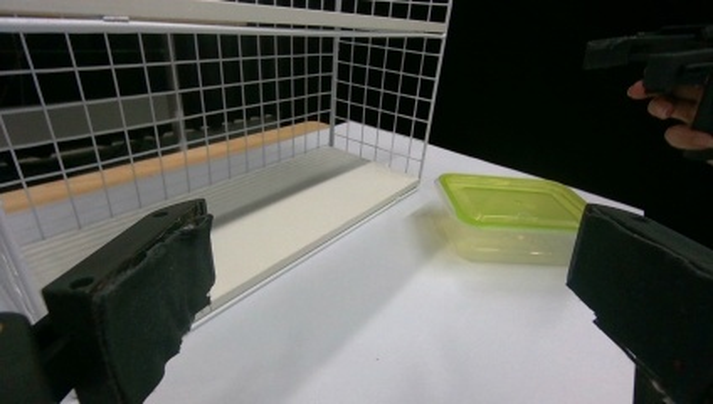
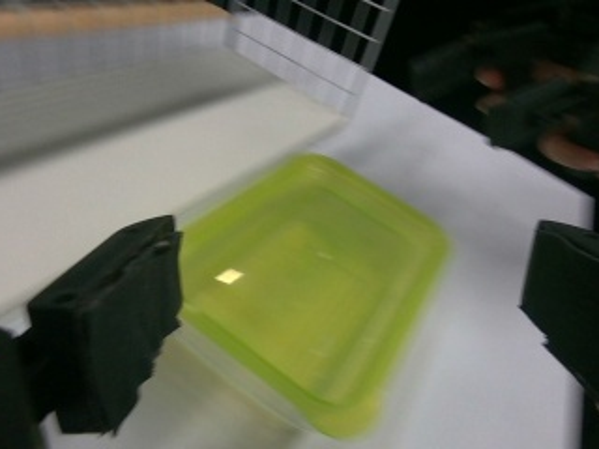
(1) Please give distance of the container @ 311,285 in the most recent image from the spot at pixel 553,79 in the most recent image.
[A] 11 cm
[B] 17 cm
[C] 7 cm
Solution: [B]
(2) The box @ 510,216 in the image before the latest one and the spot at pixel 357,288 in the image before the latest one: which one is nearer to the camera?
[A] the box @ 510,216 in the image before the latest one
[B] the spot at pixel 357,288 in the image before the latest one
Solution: [B]
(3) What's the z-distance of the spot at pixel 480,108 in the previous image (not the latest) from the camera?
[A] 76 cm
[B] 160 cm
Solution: [A]
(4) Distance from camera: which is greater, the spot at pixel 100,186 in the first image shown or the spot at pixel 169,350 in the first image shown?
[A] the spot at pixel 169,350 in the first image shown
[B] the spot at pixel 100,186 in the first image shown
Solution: [B]
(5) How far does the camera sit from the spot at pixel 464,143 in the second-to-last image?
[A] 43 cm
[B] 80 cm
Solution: [B]
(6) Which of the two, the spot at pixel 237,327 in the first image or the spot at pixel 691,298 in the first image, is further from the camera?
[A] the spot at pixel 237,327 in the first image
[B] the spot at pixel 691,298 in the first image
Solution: [A]
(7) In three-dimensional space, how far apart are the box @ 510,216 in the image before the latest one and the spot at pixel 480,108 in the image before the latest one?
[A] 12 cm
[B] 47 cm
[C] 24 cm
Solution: [B]
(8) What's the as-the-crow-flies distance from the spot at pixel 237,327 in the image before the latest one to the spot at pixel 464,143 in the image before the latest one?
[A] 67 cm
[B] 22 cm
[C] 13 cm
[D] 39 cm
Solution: [A]
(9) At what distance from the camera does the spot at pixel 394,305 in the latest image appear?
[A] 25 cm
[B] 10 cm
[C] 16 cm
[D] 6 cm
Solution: [A]
